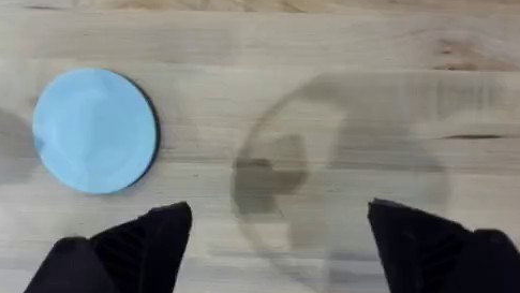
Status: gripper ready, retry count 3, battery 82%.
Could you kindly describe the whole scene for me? A round, light blue object lies toward the left on a pale wooden surface, seen from above. Two dark gripper fingers reach in from the bottom edge, and faint shadows fall across the wood.
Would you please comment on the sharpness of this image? The image is somewhat soft, with little fine detail.
Find the true width of the pale blue plate seen at x=95, y=130. (Unit: cm) about 12.0 centimetres
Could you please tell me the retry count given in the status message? The retry count is 3.
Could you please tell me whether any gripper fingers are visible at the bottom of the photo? Yes, they are.
